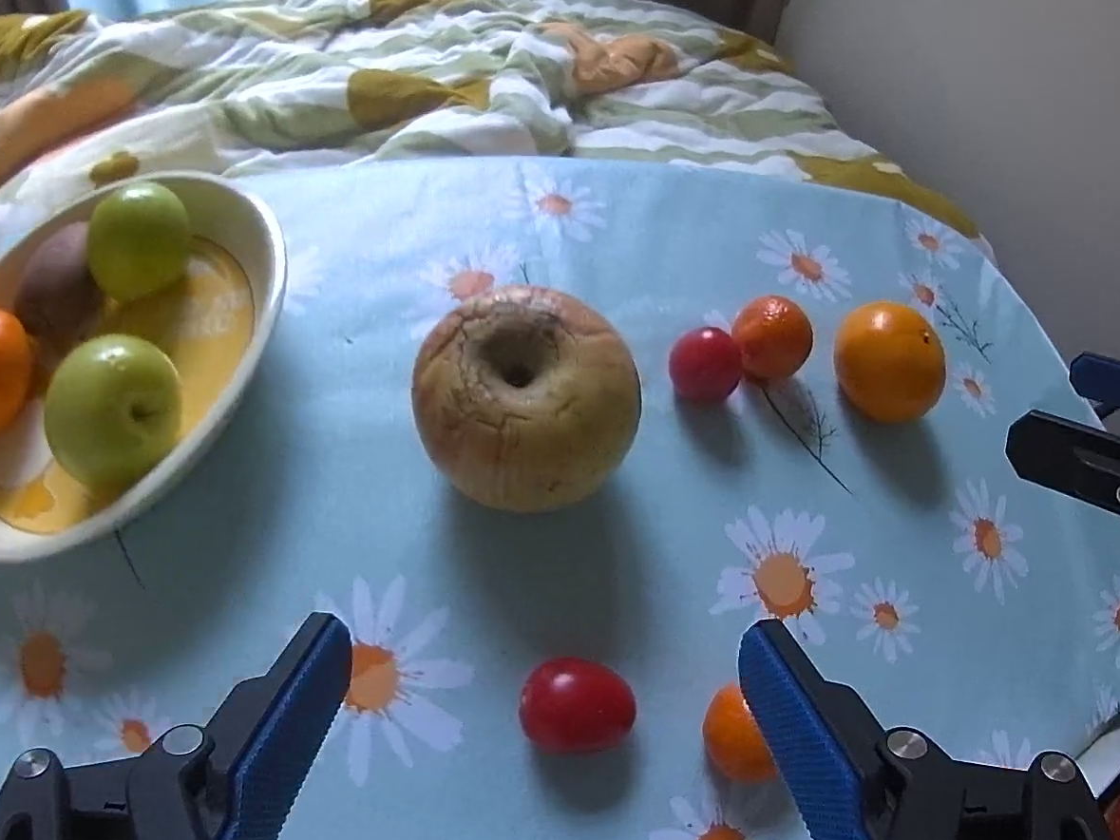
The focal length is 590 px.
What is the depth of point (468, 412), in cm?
16.2
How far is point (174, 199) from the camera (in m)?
0.198
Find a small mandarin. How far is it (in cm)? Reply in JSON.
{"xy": [773, 335], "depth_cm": 22.8}
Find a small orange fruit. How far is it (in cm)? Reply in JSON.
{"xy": [729, 737], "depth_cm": 15.7}
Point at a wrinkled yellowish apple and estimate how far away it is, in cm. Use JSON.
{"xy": [526, 397], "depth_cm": 16.2}
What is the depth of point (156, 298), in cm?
21.7
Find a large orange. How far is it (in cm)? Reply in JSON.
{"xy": [890, 359], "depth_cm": 21.9}
